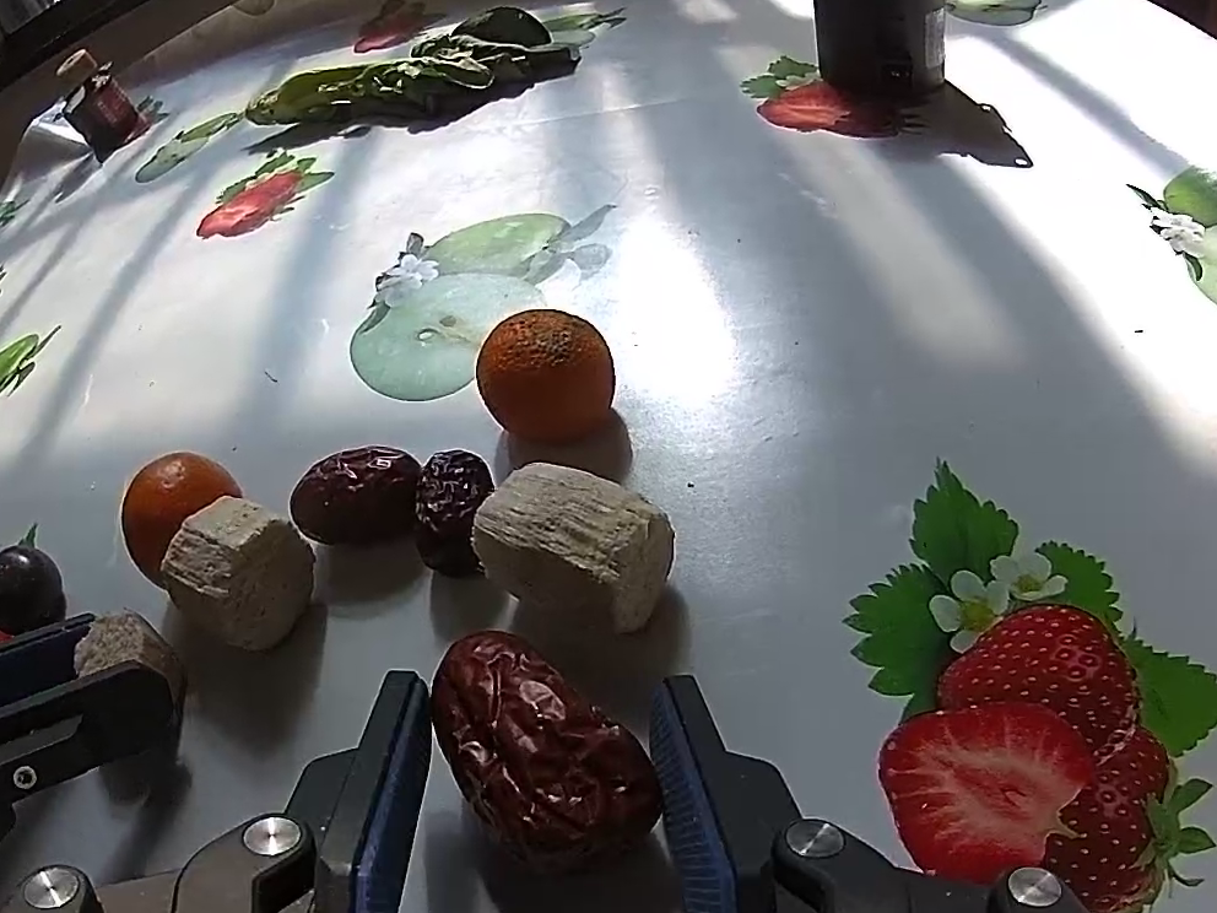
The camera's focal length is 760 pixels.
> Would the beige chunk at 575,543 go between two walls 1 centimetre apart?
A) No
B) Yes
A) No
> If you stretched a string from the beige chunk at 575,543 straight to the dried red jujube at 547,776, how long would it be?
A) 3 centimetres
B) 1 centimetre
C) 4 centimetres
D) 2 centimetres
C) 4 centimetres
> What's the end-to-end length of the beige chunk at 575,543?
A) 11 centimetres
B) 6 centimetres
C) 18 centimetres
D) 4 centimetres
D) 4 centimetres
